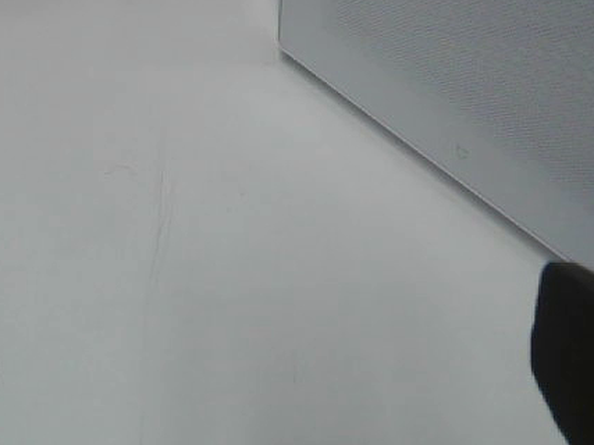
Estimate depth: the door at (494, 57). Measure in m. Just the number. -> 0.386
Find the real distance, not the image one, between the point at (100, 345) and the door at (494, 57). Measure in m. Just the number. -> 0.276
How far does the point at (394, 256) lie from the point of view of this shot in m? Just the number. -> 0.440
